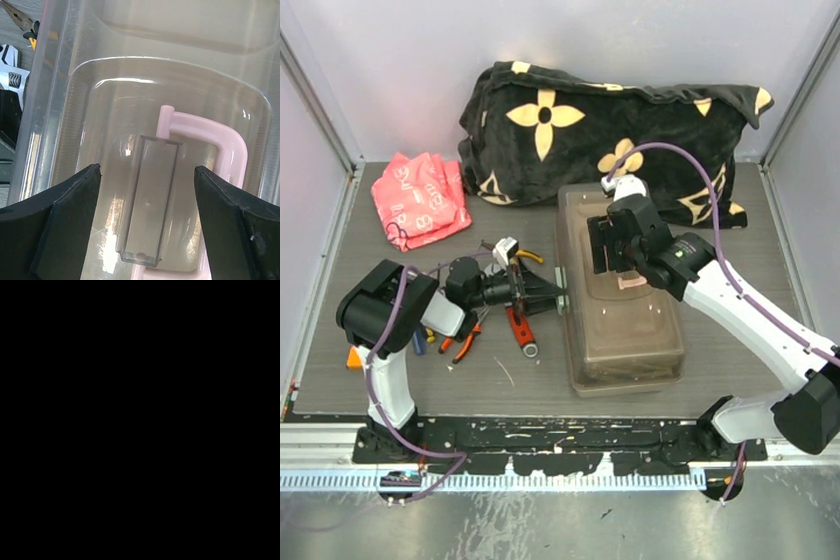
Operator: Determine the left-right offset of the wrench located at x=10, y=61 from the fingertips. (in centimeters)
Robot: 21.1 cm left.
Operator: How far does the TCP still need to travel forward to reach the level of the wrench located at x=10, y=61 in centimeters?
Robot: Approx. 23.5 cm.
